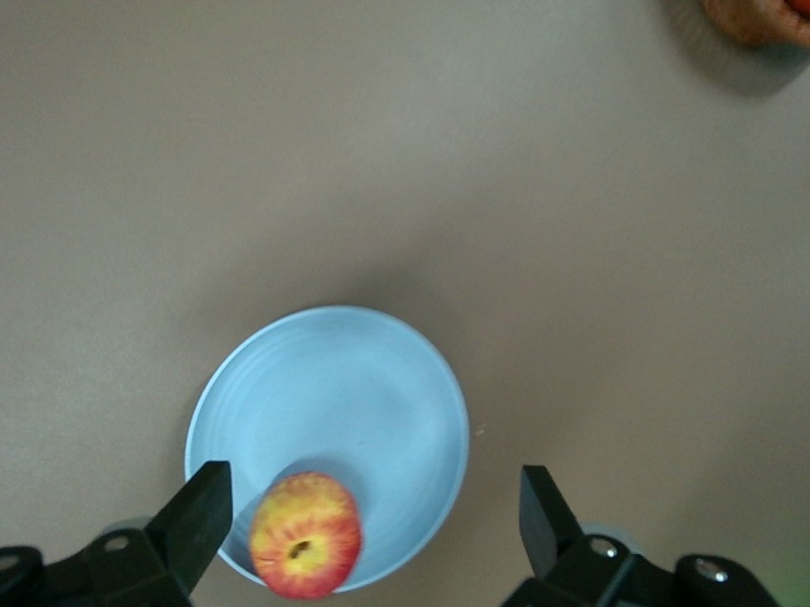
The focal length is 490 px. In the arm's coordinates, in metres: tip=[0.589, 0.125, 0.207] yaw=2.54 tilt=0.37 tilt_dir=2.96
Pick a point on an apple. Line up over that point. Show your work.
Apple: at (305, 540)
Where the gripper would land: (303, 411)
Gap right in the picture ≈ -0.005 m
Gap up in the picture ≈ -0.072 m
Picture right, in the arm's axes = (cos(yaw), sin(yaw)) = (cos(2.54), sin(2.54)) = (-0.824, 0.566)
Picture up, in the arm's axes = (-sin(yaw), cos(yaw)) = (-0.566, -0.824)
Move = gap right * picture right + gap up * picture up = -0.005 * (-0.824, 0.566) + (-0.072) * (-0.566, -0.824) = (0.045, 0.056) m
Target = tip + move = (0.589, 0.125) + (0.045, 0.056) = (0.634, 0.181) m
Distance to move = sqrt(0.045^2 + 0.056^2) = 0.072 m
Already lined up (within 0.02 m)? 0.072 >= 0.02, so no
